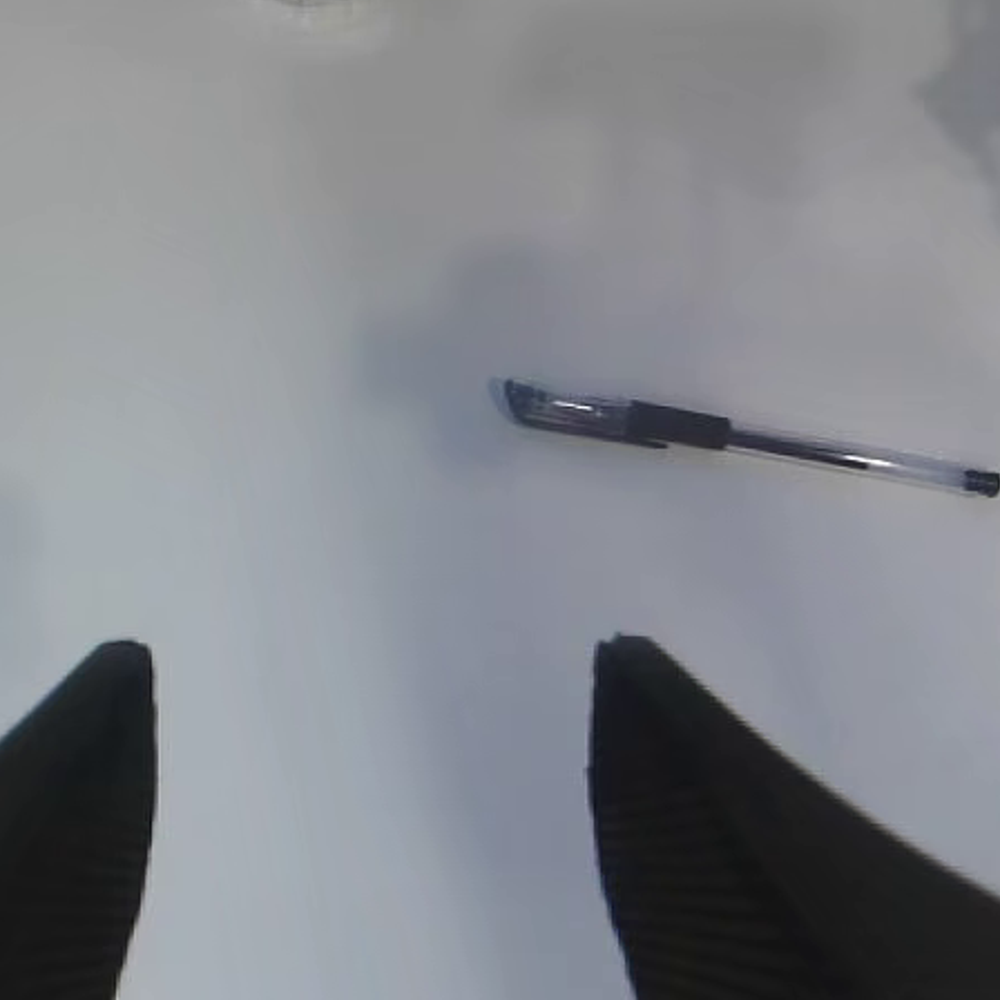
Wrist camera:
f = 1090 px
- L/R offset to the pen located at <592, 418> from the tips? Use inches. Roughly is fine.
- It comes to 3 inches right.
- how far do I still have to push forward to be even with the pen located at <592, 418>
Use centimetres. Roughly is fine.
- About 21 centimetres.
